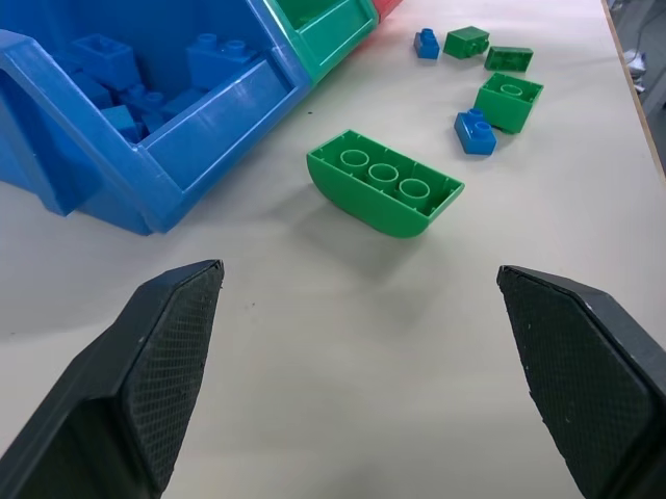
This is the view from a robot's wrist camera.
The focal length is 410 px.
Query: When you look at this photo, can you tell me which of the two, the long green brick at 384,185 or the spot at pixel 175,274, is positioned farther away from the camera that took it?
Result: Of the long green brick at 384,185 and the spot at pixel 175,274, the one sitting further away is the long green brick at 384,185.
Query: Can you see whether the spot at pixel 123,79 or the spot at pixel 267,225 is farther from the camera?
Result: In this photo, of the spot at pixel 123,79 and the spot at pixel 267,225, the more distant one is the spot at pixel 123,79.
Query: Is the separation between the spot at pixel 493,175 and the camera under 0.4 m? Yes or no?
Result: Yes
Query: Roughly how far is the spot at pixel 312,271 from the long green brick at 384,185 in the actual scene? Report lengths in m. Round it.
Result: A straight line from the spot at pixel 312,271 to the long green brick at 384,185 would be 0.05 m long.
Query: Which has the lower depth value, the spot at pixel 284,29 or the spot at pixel 312,271?
Result: The spot at pixel 284,29 and the spot at pixel 312,271 differ in depth, and the closer of them is the spot at pixel 312,271.
